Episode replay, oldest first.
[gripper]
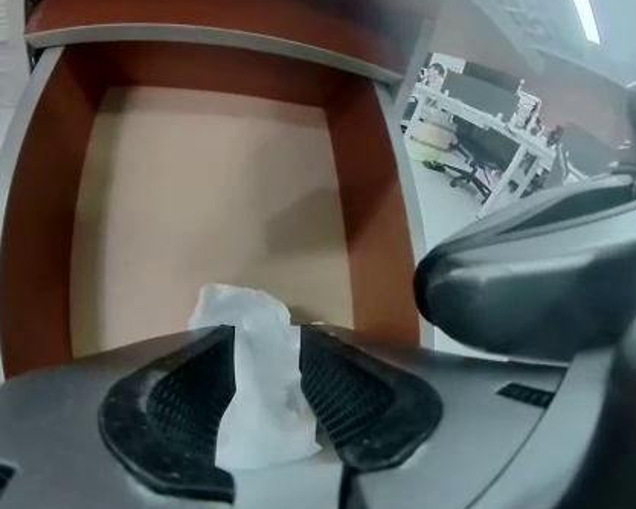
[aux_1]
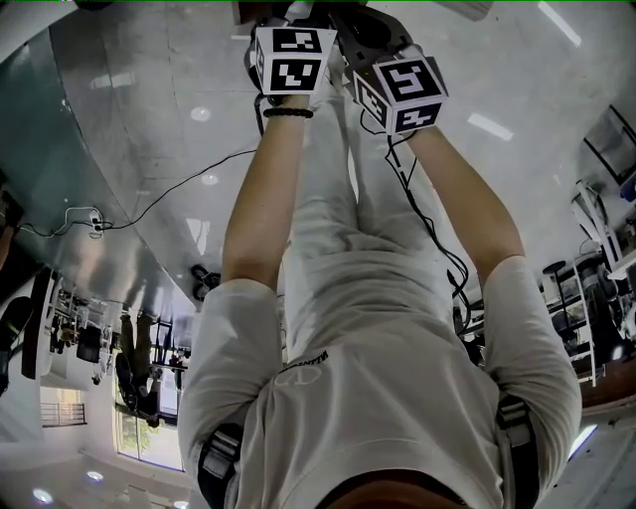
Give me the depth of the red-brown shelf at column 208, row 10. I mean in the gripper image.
approximately 2.2 inches
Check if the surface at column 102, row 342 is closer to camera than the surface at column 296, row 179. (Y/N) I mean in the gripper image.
Y
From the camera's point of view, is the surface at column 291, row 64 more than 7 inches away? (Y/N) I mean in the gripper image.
N
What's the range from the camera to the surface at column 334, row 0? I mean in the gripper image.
approximately 2.9 inches
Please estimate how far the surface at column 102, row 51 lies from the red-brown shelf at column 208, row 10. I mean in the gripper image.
approximately 3.1 inches
